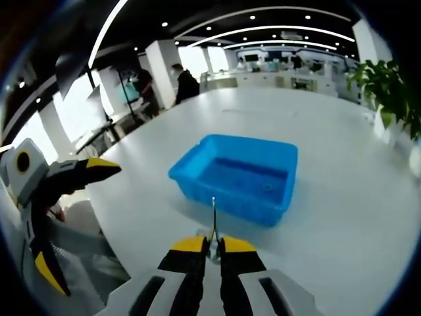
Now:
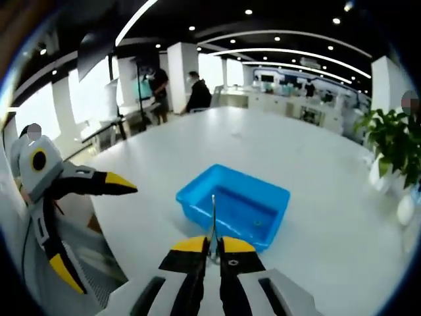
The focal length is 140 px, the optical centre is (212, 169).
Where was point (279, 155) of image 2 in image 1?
[276, 120]
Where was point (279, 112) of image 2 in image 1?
[270, 85]
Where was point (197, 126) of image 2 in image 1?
[189, 111]
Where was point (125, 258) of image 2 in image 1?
[128, 255]
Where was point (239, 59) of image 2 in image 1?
[219, 45]
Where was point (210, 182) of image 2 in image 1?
[206, 155]
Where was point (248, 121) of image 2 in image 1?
[239, 97]
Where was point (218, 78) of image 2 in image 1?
[203, 67]
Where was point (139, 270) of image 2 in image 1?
[143, 266]
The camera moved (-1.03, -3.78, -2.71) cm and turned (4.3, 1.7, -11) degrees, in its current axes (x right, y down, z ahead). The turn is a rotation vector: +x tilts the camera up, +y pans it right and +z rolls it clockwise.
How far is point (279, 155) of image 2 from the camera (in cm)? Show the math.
In image 1: (276, 120)
Lens distortion: too large to triangulate
Depth ~ 42.9 cm
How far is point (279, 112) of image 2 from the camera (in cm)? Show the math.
In image 1: (270, 85)
Lens distortion: too large to triangulate
Depth ~ 216.4 cm
